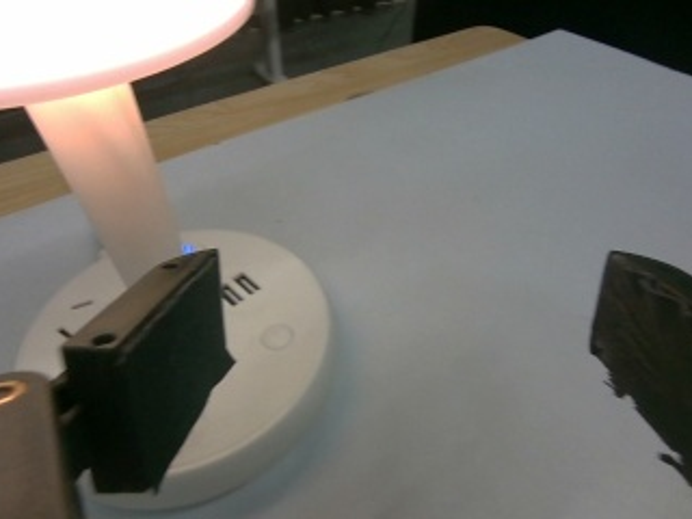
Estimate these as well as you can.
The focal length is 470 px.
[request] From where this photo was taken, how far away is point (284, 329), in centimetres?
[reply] Roughly 18.4cm.
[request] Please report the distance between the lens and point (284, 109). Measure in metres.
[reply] Roughly 0.395m.
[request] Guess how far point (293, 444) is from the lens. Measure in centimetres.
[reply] Roughly 17.4cm.
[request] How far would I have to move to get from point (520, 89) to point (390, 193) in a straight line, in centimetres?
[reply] Roughly 18.9cm.
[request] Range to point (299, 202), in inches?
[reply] Roughly 11.3in.
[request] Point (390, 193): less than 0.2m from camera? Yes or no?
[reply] No.
